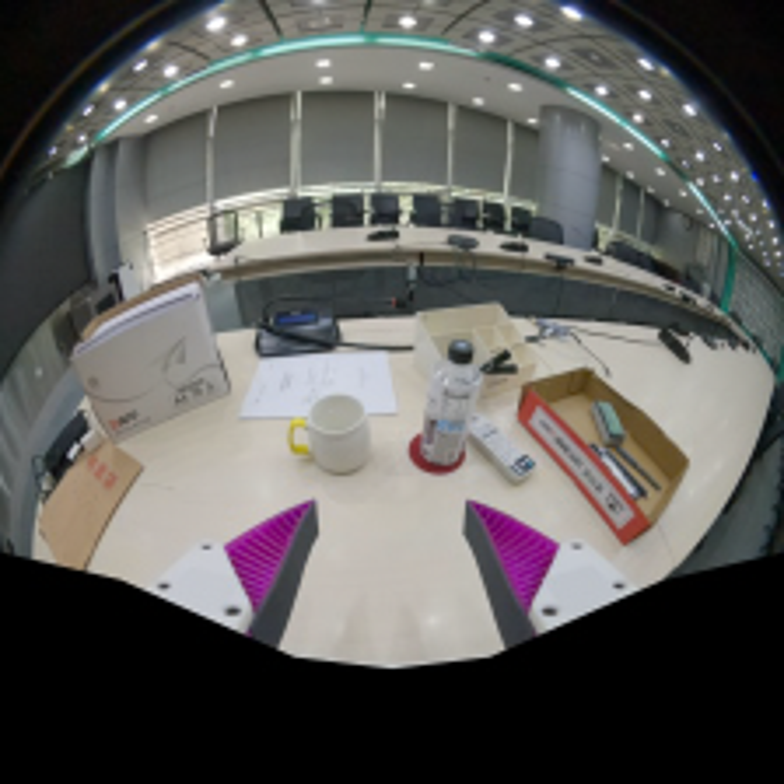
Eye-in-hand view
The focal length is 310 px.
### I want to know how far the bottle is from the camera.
Close to 14.0 inches.

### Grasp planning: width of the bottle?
Just about 2.5 inches.

